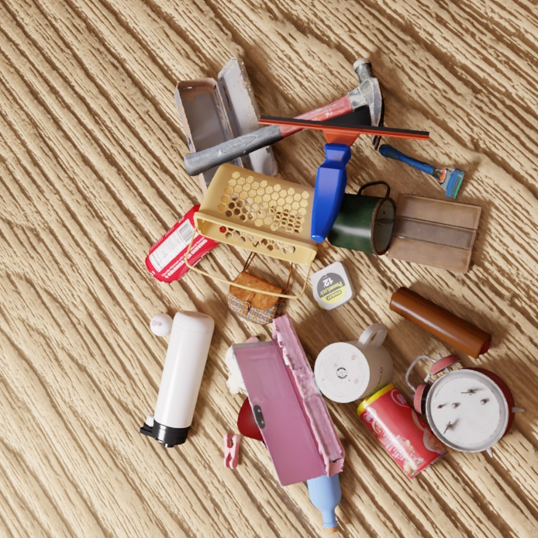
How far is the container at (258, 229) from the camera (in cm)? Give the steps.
Edges: (195, 213), (317, 253)
Real size ≈ 19.3 cm
Size in pixels = sqrt((317 - 195)^2 + (253 - 213)^2) = 128 px
Focal length ≈ 710 px
Depth = focal length * real size / size in pixels = 710 * 19.3 / 128 = 107.1 cm
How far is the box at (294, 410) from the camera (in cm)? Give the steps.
Edges: (274, 318), (335, 474)
Real size ≈ 24.7 cm
Size in pixels = sqrt((335 - 274)^2 + (474 - 318)^2) = 168 px
Depth = focal length * real size / size in pixels = 710 * 24.7 / 168 = 104.4 cm
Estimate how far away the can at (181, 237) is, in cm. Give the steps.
Edges: (145, 259), (198, 210)
Real size ≈ 12.2 cm
Size in pixels = sqrt((198 - 145)^2 + (259 - 210)^2) = 72 px
Depth = focal length * real size / size in pixels = 710 * 12.2 / 72 = 120.3 cm
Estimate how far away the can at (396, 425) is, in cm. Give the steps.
Edges: (371, 394), (429, 465)
Real size ≈ 13.0 cm
Size in pixels = sqrt((429 - 371)^2 + (465 - 394)^2) = 92 px
Depth = focal length * real size / size in pixels = 710 * 13.0 / 92 = 100.3 cm
